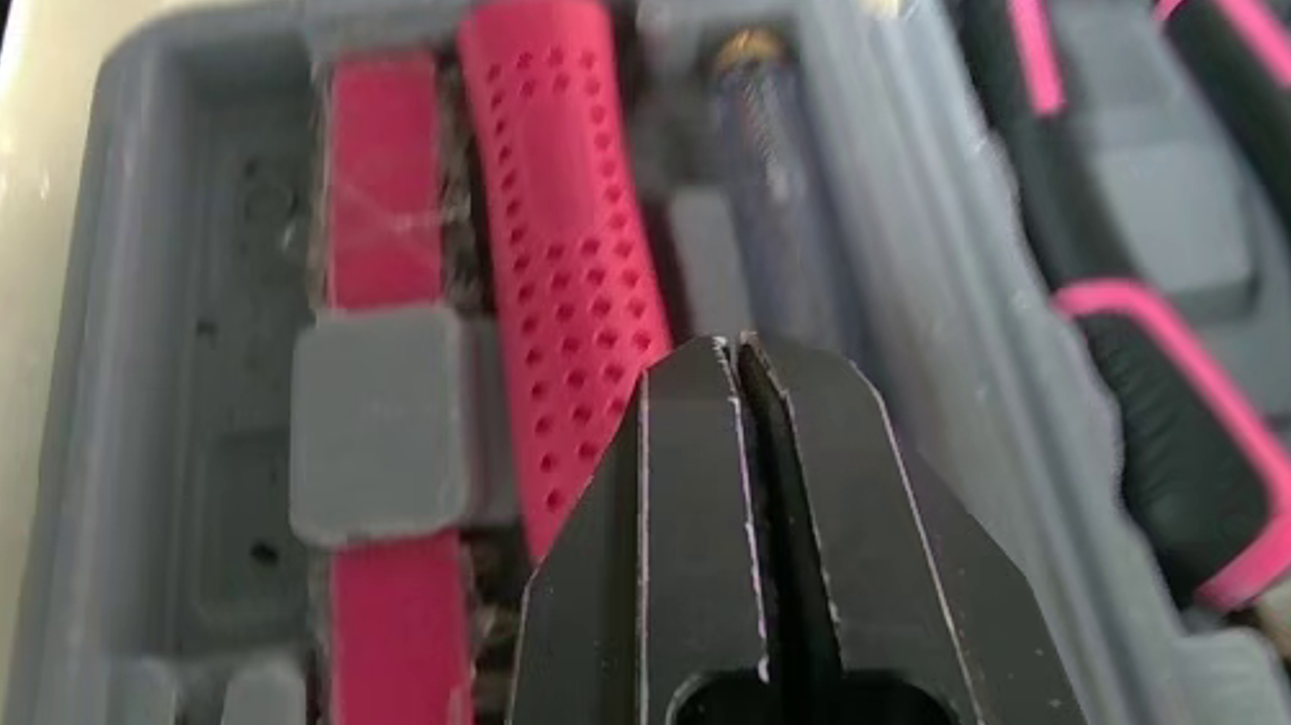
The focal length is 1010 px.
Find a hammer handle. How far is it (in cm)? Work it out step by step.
Position in the image: (574, 284)
Edge pixels: (495, 282), (651, 261)
Size in pixels = √((651 − 495)² + (282 − 261)²) = 157 px
Physical size ≈ 2.3 cm
Distance = focal length × physical size ÷ size in pixels = 1010 × 2.3 ÷ 157 = 14.8 cm
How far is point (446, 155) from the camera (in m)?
0.156
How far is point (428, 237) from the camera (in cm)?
14.9
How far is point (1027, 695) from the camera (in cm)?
5.6
